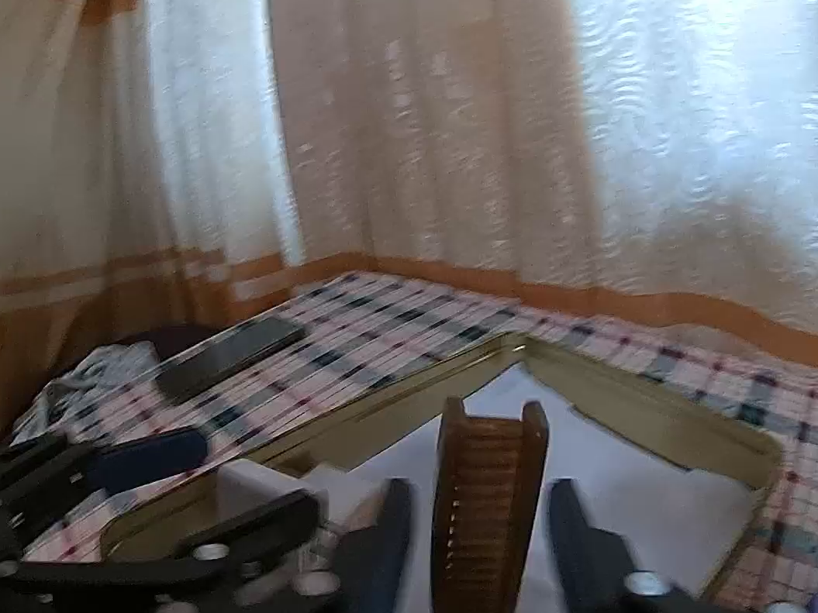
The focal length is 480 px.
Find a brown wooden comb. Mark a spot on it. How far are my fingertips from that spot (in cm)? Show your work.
Where the fingertips would meet: at (480, 500), depth ≈ 12.9 cm
Brown wooden comb: at (491, 463), depth ≈ 10.1 cm
Ahead = object depth − fingertip depth = 10.1 − 12.9 = -2.8 cm
Right of the fingertips ≈ 0.2 cm
Down from the fingertips ≈ -1.6 cm
Total distance = √(ahead² + right² + down²) = √((-2.8)² + 0.2² + (-1.6)²) = 3.2 cm
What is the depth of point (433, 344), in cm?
42.7
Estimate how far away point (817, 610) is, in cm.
14.6
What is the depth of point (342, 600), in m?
0.068
